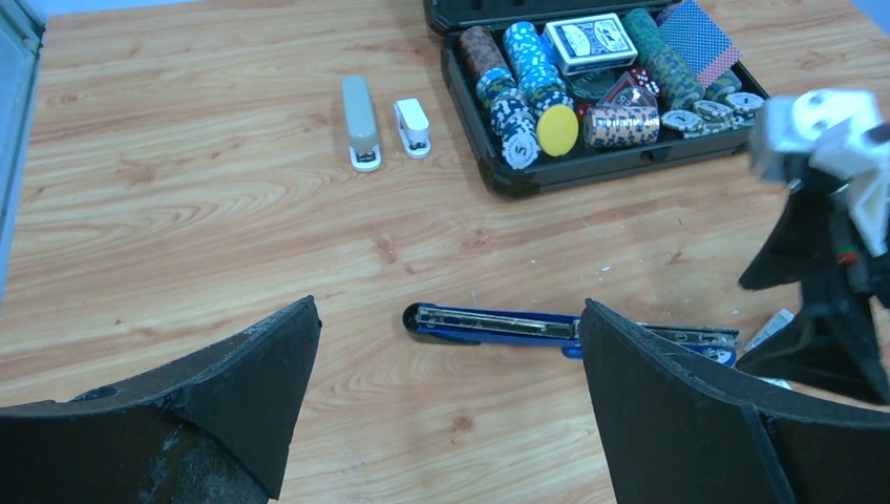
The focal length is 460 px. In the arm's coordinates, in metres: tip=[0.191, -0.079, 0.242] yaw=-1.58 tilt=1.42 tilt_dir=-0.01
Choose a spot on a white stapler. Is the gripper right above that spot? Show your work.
White stapler: pixel (412, 121)
Spot straight below the gripper: (434, 429)
Gap right in the picture ≈ -0.031 m
Gap up in the picture ≈ 0.283 m
Picture right, in the arm's axes = (cos(yaw), sin(yaw)) = (cos(-1.58), sin(-1.58)) = (-0.009, -1.000)
Picture up, in the arm's axes = (-sin(yaw), cos(yaw)) = (1.000, -0.009)
Move = gap right * picture right + gap up * picture up = -0.031 * (-0.009, -1.000) + 0.283 * (1.000, -0.009) = (0.283, 0.028) m
Goal = tip + move = (0.191, -0.079) + (0.283, 0.028) = (0.474, -0.051) m
Length of the move = sqrt(0.283^2 + 0.028^2) = 0.284 m
Lined up (within 0.02 m)? 0.284 >= 0.02, so no
